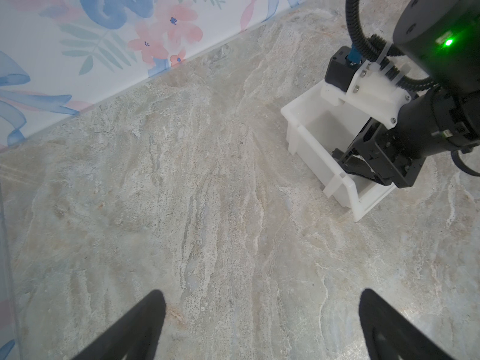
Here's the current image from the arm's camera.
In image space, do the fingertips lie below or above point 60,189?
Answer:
Below
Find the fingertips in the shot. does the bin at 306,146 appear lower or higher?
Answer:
Higher
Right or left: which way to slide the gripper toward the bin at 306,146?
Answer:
Right
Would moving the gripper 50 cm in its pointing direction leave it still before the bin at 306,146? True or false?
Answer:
False
